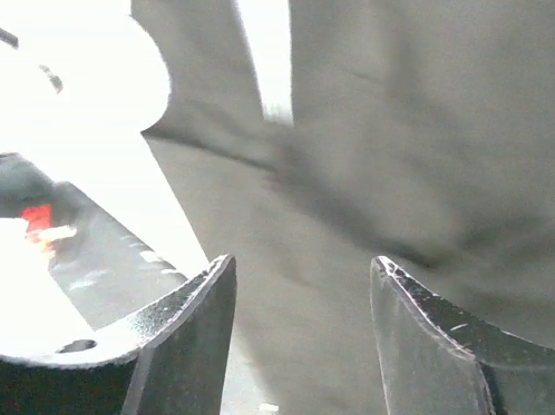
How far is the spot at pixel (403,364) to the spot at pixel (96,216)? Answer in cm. It's about 38.5 cm.
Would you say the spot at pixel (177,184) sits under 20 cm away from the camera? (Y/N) N
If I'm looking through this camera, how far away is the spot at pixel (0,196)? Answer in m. It's 0.437 m away.
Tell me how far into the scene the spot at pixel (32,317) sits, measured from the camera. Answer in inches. About 19.5 in.
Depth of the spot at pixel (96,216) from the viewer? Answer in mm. I'd say 424 mm.
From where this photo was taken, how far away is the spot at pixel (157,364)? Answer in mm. Maybe 72 mm.
